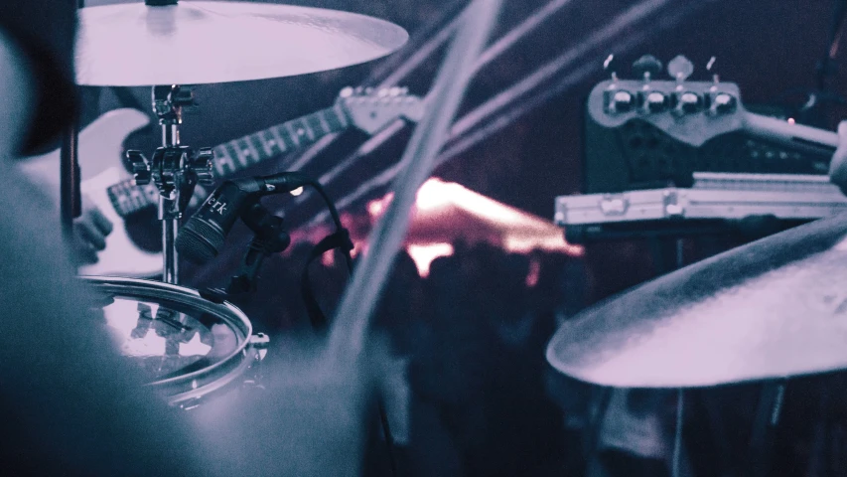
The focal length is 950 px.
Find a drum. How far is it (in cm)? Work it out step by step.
Pixel: (180, 338)
Endpoints: (80, 278), (255, 376)
Size in pixels = sqrt((255 - 80)**2 + (376 - 278)**2) = 201 px
Physical size ~ 27.2 cm
Depth = focal length * physical size / size in pixels = 950 * 27.2 / 201 = 128.6 cm
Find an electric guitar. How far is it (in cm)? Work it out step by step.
Pixel: (226, 162)
Endpoints: (57, 201), (420, 99)
Size in pixels = sqrt((420 - 57)**2 + (201 - 99)**2) = 377 px
Physical size ~ 80.0 cm
Depth = focal length * physical size / size in pixels = 950 * 80.0 / 377 = 201.6 cm
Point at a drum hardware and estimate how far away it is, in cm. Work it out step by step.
Pixel: (172, 171)
Endpoints: (172, 85), (172, 282)
Size in pixels = 282 - 85 = 197 px
Physical size ~ 30.6 cm
Depth = focal length * physical size / size in pixels = 950 * 30.6 / 197 = 147.6 cm
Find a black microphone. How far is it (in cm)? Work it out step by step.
Pixel: (227, 212)
Endpoints: (177, 250), (296, 172)
Size in pixels = sqrt((296 - 177)**2 + (250 - 172)**2) = 142 px
Physical size ~ 19.3 cm
Depth = focal length * physical size / size in pixels = 950 * 19.3 / 142 = 129.1 cm
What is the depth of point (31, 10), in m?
0.787
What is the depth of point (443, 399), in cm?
217.2
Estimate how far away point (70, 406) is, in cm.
75.5
